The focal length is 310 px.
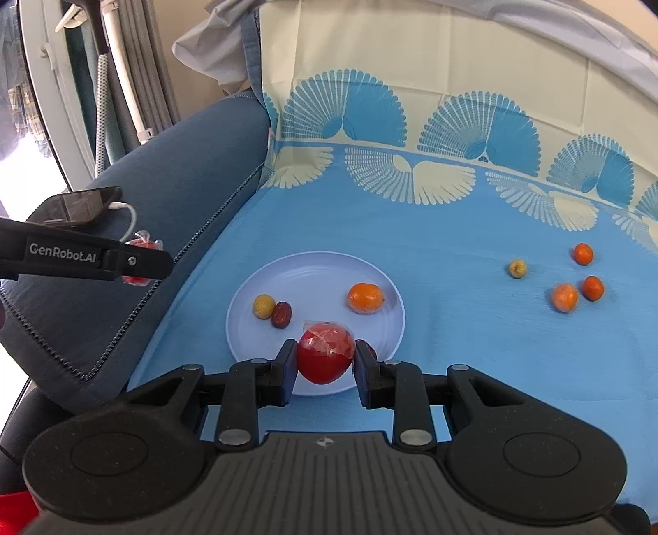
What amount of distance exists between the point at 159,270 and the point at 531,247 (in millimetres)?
496

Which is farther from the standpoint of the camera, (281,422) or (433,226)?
(433,226)

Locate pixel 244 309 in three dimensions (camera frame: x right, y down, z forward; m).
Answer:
(-0.099, 0.040, 0.360)

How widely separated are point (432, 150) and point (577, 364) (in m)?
0.485

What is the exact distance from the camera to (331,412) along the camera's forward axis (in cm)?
27.6

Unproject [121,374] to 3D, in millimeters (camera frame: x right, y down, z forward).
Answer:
(-230, 110, 275)

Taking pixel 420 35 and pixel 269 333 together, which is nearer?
pixel 269 333

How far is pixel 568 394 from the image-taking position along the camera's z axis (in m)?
0.247

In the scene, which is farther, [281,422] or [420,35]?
[420,35]

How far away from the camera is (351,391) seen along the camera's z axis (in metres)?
0.290

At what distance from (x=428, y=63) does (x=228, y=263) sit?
1.720 ft

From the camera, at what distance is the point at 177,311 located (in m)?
0.364

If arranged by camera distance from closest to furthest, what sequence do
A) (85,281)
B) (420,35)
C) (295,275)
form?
1. (85,281)
2. (295,275)
3. (420,35)

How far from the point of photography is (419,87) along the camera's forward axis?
0.507 metres

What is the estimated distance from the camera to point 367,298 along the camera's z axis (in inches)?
13.43

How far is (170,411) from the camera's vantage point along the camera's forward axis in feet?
0.208

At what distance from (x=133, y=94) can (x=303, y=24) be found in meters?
0.474

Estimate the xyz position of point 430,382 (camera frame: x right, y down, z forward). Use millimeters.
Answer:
(33, 34, 91)

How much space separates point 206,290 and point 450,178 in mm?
484

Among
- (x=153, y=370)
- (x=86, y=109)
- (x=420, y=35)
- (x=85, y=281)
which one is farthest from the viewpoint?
(x=86, y=109)

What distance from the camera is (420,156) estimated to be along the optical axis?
587 millimetres

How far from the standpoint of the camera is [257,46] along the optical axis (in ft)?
1.752

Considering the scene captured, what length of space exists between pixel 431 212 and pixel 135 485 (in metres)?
0.523
